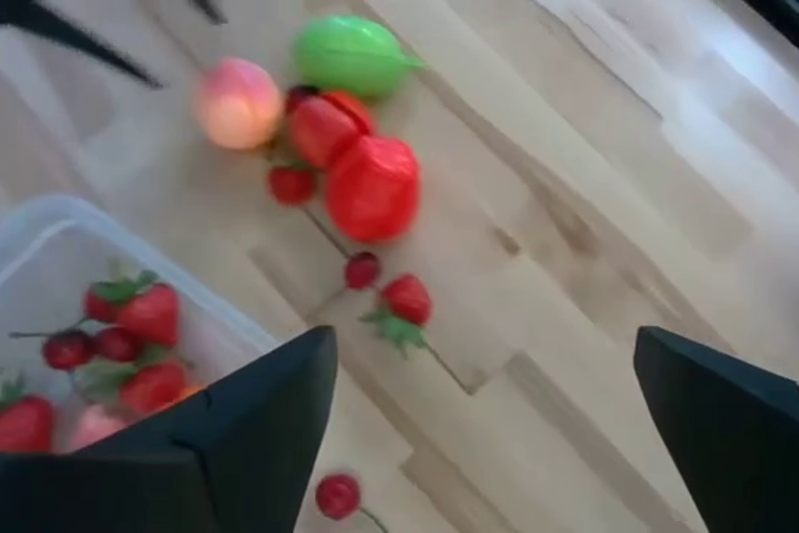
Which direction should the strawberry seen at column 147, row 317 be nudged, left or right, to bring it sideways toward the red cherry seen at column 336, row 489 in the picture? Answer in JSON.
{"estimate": "right"}
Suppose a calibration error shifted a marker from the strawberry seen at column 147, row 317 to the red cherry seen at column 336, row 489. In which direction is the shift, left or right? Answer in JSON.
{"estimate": "right"}
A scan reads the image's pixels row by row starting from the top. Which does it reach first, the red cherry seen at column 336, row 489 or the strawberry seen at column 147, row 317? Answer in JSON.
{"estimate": "the strawberry"}
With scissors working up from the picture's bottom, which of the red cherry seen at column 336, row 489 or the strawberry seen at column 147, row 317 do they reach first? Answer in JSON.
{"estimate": "the red cherry"}
